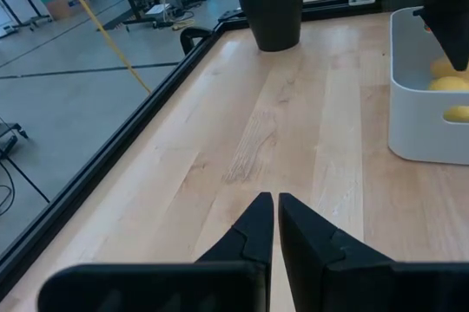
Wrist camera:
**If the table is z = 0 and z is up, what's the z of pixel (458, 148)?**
26 millimeters

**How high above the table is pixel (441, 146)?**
27 millimeters

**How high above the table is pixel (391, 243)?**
0 millimeters

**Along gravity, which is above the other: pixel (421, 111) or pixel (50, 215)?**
Pixel (421, 111)

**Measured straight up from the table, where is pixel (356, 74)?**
0 millimeters

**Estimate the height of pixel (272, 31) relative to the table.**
38 millimeters

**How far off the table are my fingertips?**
126 millimeters

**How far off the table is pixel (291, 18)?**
51 millimeters

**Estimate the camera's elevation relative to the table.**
215 millimeters

